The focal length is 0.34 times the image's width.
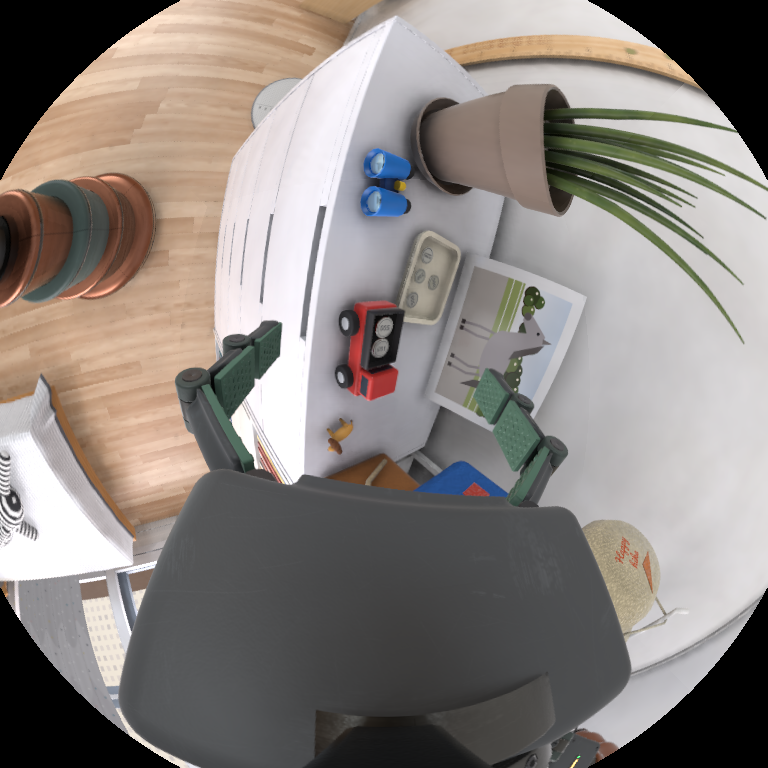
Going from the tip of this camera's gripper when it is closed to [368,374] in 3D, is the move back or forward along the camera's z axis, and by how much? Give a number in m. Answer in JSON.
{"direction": "forward", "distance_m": 0.151}

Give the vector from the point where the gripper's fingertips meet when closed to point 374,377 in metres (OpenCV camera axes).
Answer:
(-0.012, 0.007, 0.148)

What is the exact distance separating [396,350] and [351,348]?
5.8 centimetres

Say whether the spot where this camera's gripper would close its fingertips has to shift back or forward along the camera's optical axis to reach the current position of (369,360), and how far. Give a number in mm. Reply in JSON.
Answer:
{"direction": "forward", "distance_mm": 158}

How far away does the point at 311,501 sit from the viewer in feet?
0.138

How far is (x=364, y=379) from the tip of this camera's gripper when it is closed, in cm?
15.7

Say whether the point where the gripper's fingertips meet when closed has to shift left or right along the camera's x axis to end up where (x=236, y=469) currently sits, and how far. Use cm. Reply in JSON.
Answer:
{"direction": "left", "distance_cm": 4.3}

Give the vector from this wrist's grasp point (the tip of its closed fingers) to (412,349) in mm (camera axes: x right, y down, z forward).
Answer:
(48, -44, 274)

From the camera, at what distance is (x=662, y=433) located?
0.889ft

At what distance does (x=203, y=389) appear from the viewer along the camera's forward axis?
0.272 feet

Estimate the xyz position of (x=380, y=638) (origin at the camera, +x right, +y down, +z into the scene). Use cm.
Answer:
(0.0, 3.5, 2.4)

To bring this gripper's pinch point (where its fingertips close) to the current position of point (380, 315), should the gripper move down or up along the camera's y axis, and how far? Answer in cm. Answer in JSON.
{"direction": "up", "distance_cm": 6.5}

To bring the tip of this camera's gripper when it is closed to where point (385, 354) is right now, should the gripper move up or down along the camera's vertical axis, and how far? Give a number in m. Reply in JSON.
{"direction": "up", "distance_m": 0.023}

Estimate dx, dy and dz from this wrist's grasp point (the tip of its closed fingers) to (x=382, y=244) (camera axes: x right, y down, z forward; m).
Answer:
(-0.002, -0.159, 0.126)

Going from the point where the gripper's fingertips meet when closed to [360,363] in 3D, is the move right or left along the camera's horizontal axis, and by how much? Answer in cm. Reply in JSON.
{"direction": "left", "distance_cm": 2.9}

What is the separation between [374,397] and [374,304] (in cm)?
11.7

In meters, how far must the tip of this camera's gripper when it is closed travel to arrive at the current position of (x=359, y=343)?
0.149

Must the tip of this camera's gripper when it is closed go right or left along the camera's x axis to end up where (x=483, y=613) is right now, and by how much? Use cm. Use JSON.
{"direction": "right", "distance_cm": 1.6}

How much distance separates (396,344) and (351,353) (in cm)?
5.9

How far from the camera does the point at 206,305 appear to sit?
1.064 meters
